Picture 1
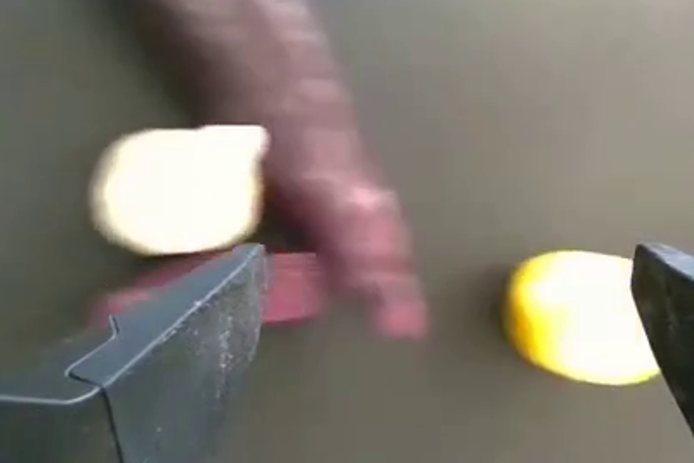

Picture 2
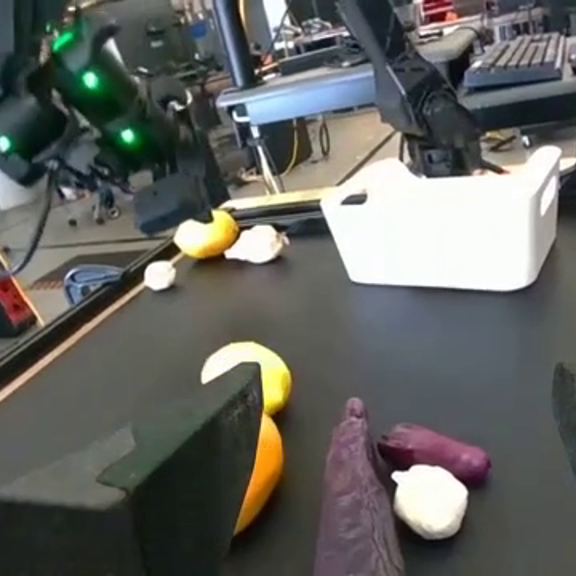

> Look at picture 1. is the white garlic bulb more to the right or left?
left
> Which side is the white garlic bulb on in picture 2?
right
